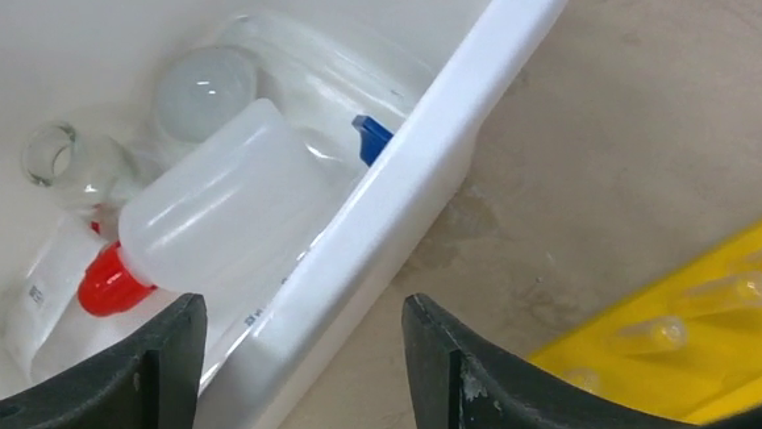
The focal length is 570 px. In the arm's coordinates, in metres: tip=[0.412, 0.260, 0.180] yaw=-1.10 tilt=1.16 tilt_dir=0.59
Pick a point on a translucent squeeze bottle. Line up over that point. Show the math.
Translucent squeeze bottle: pixel (229, 204)
Where the gripper would land: (305, 304)
Error right in the picture ≈ -0.071 m
Error up in the picture ≈ 0.068 m
Picture right, in the arm's axes = (cos(yaw), sin(yaw)) = (cos(-1.10), sin(-1.10)) = (0.454, -0.891)
Picture up, in the arm's axes = (-sin(yaw), cos(yaw)) = (0.891, 0.454)
Move = error right · picture right + error up · picture up = -0.071 · (0.454, -0.891) + 0.068 · (0.891, 0.454) = (0.028, 0.094) m
Goal = tip + move = (0.412, 0.260) + (0.028, 0.094) = (0.440, 0.354) m
Length of the move = √(0.028² + 0.094²) = 0.098 m
Lined up before the move (within 0.02 m)? 0.098 ≥ 0.02, so no
